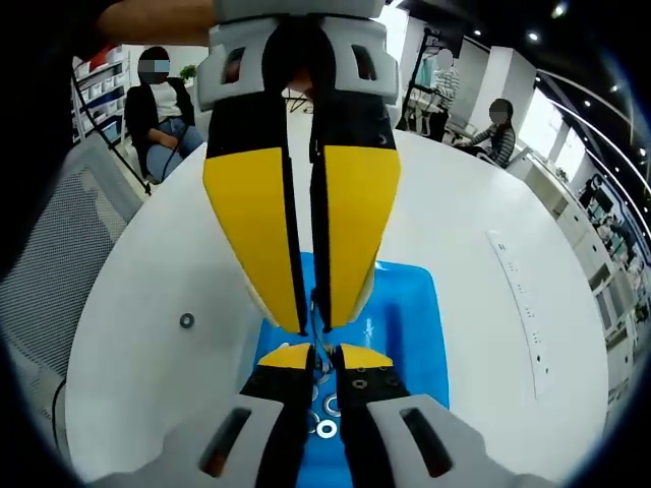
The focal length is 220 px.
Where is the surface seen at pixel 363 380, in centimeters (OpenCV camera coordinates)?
(1.4, 5.2, 7.1)

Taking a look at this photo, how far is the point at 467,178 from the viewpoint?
0.440 m

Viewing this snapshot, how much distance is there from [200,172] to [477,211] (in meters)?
0.519

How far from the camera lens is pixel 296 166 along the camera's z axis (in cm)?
34.1

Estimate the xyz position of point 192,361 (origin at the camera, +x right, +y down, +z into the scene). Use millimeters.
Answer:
(-112, 95, 135)

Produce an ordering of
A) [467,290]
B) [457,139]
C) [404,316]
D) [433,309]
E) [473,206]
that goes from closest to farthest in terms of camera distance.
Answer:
[433,309] → [404,316] → [467,290] → [473,206] → [457,139]

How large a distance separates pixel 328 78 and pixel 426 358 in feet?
0.567

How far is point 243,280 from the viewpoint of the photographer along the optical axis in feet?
0.637

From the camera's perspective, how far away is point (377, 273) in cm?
16.6

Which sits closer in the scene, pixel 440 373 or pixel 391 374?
pixel 391 374

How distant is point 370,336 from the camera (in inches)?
6.81

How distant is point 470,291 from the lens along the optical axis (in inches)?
8.61

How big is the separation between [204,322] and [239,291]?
45 millimetres

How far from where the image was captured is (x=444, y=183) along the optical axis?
0.388 metres

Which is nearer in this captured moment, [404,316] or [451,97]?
[404,316]

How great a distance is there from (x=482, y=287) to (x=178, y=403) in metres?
0.354

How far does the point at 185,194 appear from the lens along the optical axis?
0.266 metres
